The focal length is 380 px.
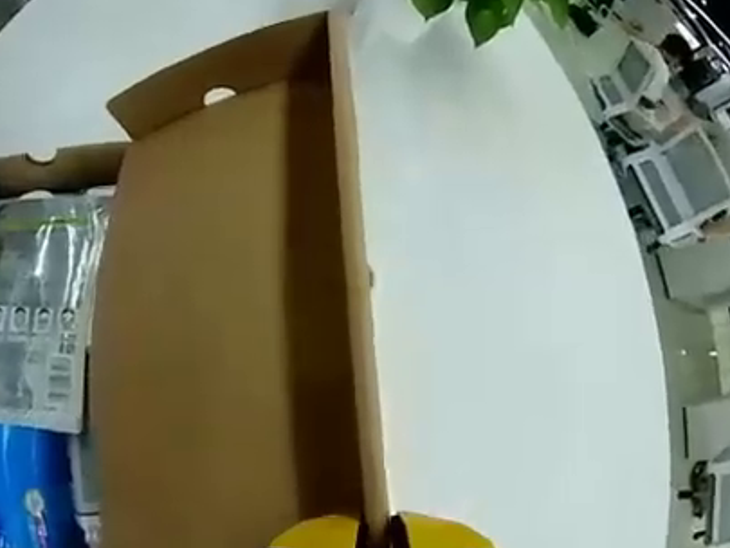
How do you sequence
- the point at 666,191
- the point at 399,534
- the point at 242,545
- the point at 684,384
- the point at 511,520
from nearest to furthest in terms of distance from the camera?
the point at 399,534 → the point at 242,545 → the point at 511,520 → the point at 666,191 → the point at 684,384

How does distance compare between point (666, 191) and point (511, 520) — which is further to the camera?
point (666, 191)

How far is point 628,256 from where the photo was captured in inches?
22.67

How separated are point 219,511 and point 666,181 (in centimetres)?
231.2

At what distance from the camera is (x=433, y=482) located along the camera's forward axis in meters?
0.296

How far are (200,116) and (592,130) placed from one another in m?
0.838

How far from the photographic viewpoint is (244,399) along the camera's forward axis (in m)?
0.139

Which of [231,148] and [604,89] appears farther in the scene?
[604,89]

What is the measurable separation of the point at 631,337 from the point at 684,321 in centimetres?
268.8

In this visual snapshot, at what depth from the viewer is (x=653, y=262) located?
220.7cm

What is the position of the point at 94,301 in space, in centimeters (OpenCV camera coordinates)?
(-15.1, 0.9, 17.4)

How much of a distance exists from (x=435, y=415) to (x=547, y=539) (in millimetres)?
219

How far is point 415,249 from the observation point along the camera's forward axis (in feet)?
1.249

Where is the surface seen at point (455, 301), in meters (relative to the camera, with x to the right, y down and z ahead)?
(0.091, 0.027, 0.376)

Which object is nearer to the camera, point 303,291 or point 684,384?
point 303,291

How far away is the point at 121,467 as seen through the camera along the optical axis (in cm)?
13.8

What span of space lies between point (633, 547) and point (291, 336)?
62.5cm

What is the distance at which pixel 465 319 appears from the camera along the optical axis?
0.373 meters

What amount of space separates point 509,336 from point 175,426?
0.345 meters

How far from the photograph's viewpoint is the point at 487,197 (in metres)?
0.458

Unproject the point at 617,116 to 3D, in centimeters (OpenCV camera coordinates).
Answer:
(158.1, -109.8, 190.5)

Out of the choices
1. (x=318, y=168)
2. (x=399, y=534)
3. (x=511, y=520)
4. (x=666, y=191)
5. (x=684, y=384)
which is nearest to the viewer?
(x=399, y=534)

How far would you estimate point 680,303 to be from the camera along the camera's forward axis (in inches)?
86.70
